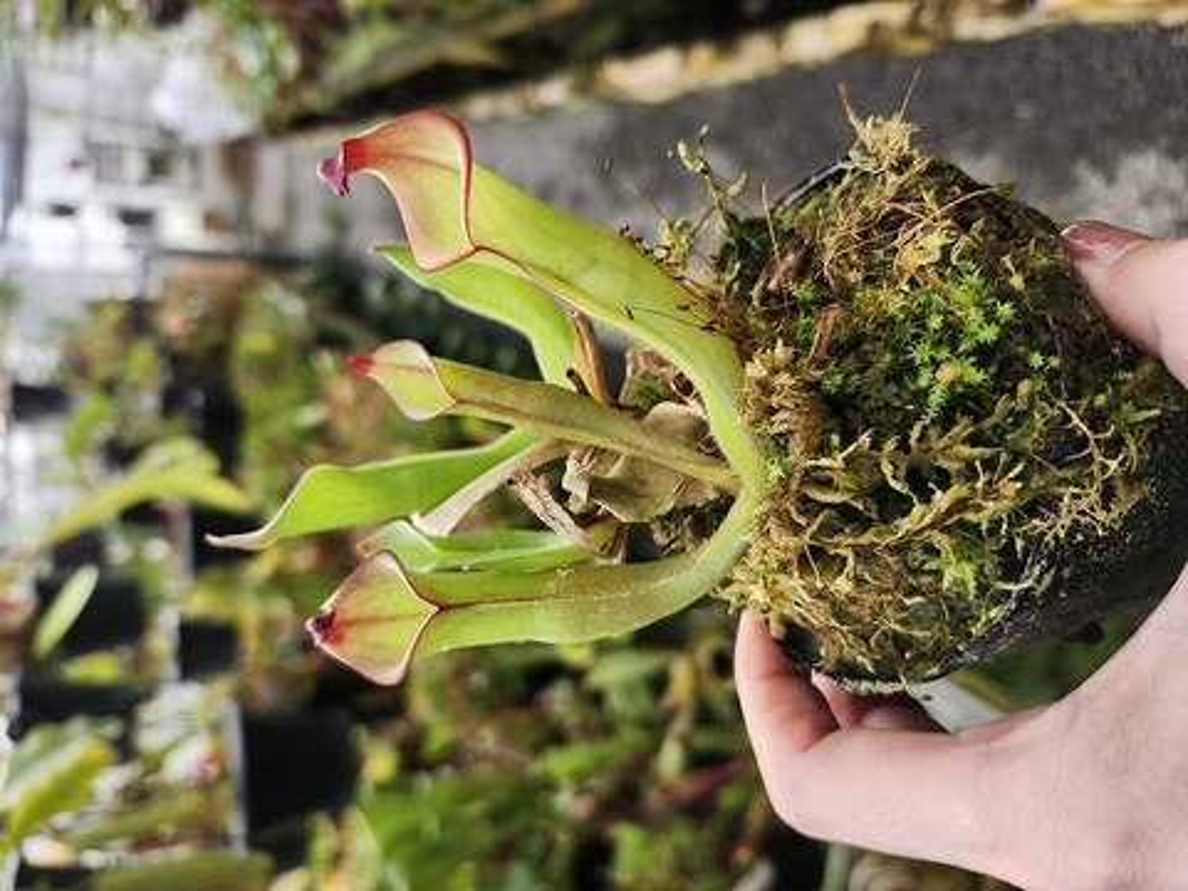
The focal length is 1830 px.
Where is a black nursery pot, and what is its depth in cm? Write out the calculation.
Pixel: (290, 768)
Edges: (243, 808), (350, 721)
Span in pixels = sqrt((350 - 243)**2 + (808 - 721)**2) = 138 px
Actual span ~ 8.0 cm
Depth = focal length * actual span / span in pixels = 1830 * 8.0 / 138 = 106.1 cm
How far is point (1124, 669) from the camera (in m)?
0.555
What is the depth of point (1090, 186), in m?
0.804
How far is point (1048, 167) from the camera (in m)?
0.823
